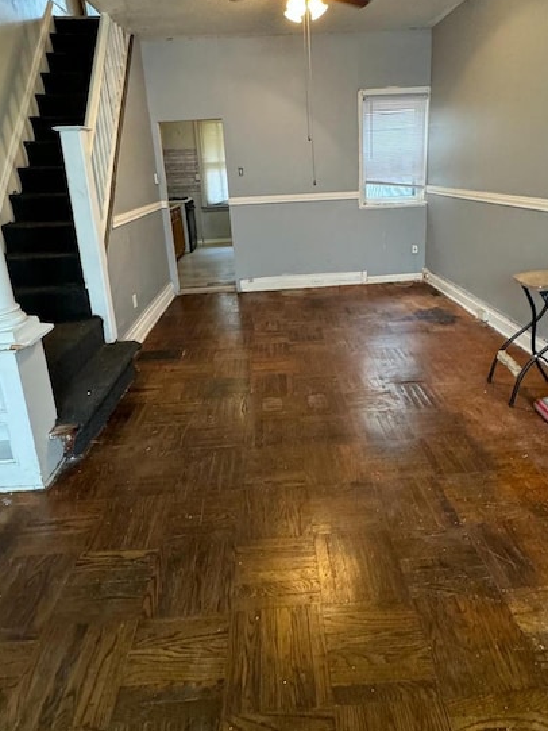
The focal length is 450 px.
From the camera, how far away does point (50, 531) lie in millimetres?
1898

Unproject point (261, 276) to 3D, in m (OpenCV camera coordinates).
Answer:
(-0.13, -1.04, 4.98)

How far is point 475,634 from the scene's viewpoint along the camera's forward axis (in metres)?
1.40

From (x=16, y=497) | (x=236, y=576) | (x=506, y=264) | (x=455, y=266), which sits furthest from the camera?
(x=455, y=266)

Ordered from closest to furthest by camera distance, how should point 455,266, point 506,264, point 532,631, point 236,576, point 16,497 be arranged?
point 532,631 < point 236,576 < point 16,497 < point 506,264 < point 455,266

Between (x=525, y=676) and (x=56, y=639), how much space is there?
51.8 inches

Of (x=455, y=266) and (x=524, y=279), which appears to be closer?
(x=524, y=279)

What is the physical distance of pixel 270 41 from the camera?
408cm

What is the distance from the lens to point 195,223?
8059mm

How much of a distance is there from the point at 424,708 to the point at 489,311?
119 inches

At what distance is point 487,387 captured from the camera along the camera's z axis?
2.68 m

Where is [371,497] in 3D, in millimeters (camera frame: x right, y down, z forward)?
(406, 515, 1928)

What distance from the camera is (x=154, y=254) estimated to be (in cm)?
442

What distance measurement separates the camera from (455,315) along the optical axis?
3.89 m

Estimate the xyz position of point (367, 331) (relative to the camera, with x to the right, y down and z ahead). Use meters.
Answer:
(0.77, -0.31, 3.64)

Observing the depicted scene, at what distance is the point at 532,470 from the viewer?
2.00 meters

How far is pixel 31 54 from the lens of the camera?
3.58m

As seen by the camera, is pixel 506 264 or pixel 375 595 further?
pixel 506 264

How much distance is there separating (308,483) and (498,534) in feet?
2.46

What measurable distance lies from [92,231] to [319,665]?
2.59 m

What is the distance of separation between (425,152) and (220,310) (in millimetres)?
2781

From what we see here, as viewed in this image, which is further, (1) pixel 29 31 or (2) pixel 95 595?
(1) pixel 29 31

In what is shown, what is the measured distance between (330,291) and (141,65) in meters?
2.98
